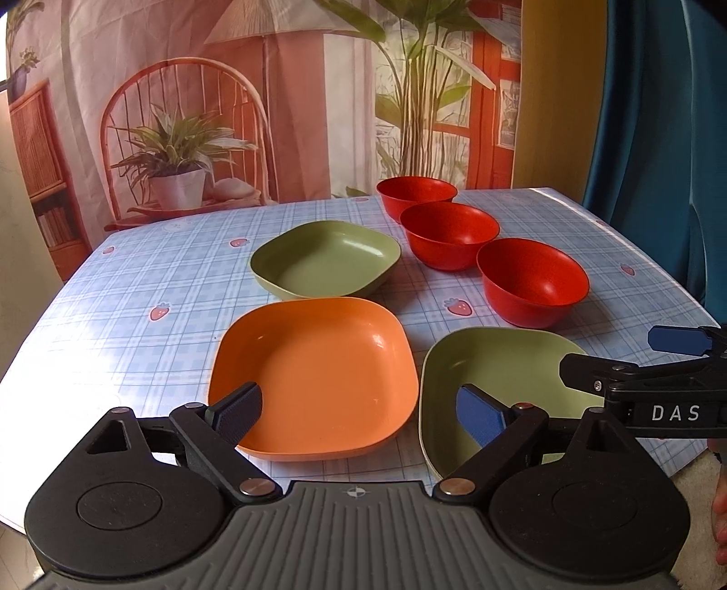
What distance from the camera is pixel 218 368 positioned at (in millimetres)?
243

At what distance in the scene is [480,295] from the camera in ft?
1.16

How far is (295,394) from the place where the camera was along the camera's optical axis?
0.842ft

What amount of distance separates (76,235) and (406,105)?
2.940 feet

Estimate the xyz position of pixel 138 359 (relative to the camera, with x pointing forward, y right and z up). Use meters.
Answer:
(0.289, -0.220, -0.055)

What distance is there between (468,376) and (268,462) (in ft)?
0.55

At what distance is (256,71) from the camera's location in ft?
1.69

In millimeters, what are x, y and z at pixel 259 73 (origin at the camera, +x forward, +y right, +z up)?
(517, -185, 443)

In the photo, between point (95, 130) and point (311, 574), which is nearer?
point (311, 574)

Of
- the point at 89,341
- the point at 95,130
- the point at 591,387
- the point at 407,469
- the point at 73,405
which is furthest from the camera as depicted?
the point at 95,130

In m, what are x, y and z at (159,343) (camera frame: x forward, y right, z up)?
(0.307, -0.203, -0.039)

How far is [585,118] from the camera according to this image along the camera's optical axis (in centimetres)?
59.9

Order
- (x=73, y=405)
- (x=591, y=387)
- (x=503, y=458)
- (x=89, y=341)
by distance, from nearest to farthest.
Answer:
(x=503, y=458)
(x=591, y=387)
(x=73, y=405)
(x=89, y=341)

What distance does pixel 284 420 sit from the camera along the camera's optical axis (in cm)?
23.9

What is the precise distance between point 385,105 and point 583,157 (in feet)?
1.72

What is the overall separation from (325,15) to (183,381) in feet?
2.09

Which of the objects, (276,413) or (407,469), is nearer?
(407,469)

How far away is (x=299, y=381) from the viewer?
26.7cm

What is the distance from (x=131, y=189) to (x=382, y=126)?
0.59 metres

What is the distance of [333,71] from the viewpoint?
1.744 ft

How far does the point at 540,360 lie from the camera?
10.07 inches

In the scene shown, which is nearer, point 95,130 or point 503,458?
point 503,458

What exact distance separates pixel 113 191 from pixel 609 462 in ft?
3.02
